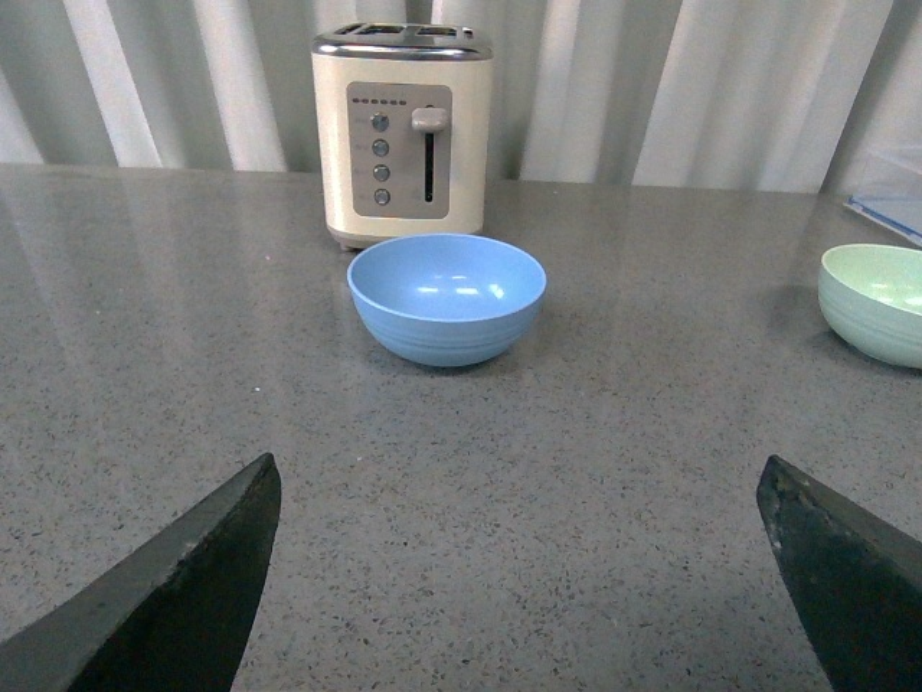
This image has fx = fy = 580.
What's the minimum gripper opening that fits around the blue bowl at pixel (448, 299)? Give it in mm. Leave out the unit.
118
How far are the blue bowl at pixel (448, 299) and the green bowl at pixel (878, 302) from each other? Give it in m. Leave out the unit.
0.297
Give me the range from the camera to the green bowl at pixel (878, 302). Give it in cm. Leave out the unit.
38.1
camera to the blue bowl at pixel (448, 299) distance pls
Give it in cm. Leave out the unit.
45.2
